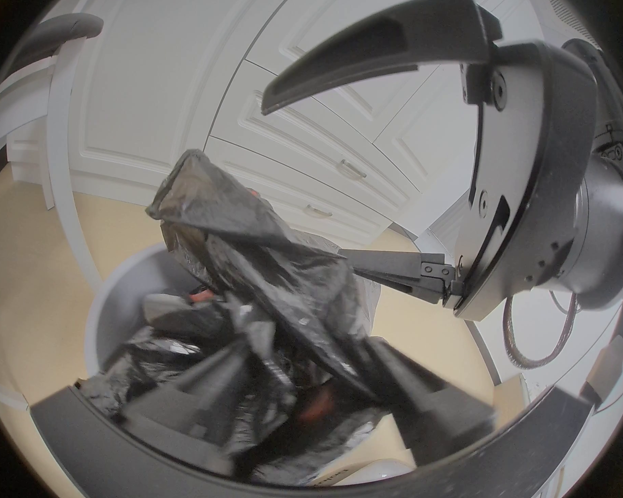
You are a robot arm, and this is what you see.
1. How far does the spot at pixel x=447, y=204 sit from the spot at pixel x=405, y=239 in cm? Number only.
72
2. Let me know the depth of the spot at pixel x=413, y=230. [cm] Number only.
208
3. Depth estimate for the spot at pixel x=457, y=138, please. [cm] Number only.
49
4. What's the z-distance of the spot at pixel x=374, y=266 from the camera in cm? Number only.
11
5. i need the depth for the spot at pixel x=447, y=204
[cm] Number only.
183
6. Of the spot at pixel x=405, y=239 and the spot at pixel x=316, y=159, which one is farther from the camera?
spot at pixel x=405, y=239
